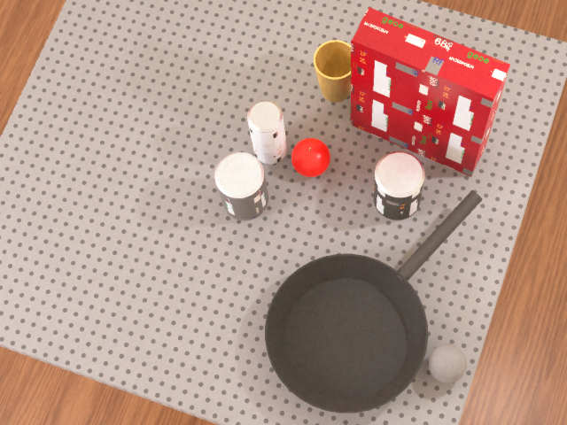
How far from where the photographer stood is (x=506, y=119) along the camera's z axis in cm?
177.1

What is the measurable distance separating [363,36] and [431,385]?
0.52 m

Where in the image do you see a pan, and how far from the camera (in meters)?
(353, 326), 1.667 meters

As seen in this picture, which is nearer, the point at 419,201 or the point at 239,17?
the point at 419,201

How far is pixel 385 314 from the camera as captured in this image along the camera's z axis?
1.67 metres

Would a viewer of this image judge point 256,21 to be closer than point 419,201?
No

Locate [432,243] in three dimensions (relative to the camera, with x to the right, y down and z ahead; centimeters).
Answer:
(22.3, 4.7, 164.8)

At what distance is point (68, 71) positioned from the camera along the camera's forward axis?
1.84 metres

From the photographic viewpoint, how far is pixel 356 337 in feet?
5.45

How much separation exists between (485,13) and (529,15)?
0.11 meters

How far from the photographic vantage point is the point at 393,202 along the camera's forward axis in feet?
5.40

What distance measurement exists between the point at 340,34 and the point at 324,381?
22.89 inches

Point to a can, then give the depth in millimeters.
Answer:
(267,132), 1644 millimeters

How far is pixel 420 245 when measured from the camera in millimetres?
1708

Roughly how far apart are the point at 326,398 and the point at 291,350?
0.09 metres

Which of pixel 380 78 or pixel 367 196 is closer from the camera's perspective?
pixel 380 78

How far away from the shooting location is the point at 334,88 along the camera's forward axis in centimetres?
173.6

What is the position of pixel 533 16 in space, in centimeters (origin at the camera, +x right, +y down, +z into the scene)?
(61.7, -48.4, 272.6)

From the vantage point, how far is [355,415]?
162.6 cm
